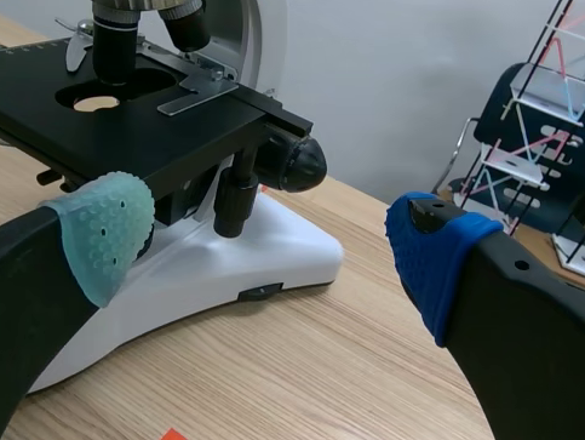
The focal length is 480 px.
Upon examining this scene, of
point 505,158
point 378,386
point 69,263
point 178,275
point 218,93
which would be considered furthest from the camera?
point 505,158

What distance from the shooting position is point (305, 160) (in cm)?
36.1

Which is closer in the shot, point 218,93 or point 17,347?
point 17,347

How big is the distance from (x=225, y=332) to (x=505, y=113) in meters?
1.060

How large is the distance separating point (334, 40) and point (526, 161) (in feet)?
2.100

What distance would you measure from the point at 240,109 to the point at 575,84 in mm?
1119

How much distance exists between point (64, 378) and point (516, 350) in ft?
1.029

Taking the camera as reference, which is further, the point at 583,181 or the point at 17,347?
the point at 583,181

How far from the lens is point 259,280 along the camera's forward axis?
0.398 metres

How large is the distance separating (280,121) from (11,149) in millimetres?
356

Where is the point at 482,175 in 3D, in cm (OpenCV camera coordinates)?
(50.3, -11.9, 123.4)

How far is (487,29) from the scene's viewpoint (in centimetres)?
126.1

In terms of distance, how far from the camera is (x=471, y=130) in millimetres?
1301

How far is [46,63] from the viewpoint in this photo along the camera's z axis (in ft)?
0.865

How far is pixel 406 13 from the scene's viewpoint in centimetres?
129.4

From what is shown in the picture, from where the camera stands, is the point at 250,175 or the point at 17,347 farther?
the point at 250,175

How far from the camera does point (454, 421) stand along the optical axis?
14.90 inches

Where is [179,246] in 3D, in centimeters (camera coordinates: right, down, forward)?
(-8.2, 1.9, 35.0)

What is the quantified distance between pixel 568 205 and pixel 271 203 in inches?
46.33

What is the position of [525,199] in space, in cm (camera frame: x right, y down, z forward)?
(66.0, -5.9, 132.3)

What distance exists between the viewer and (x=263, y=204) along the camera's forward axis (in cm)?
44.0

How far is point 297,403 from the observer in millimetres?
355

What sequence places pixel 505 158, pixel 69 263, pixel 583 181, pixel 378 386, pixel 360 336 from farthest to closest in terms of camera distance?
pixel 583 181, pixel 505 158, pixel 360 336, pixel 378 386, pixel 69 263
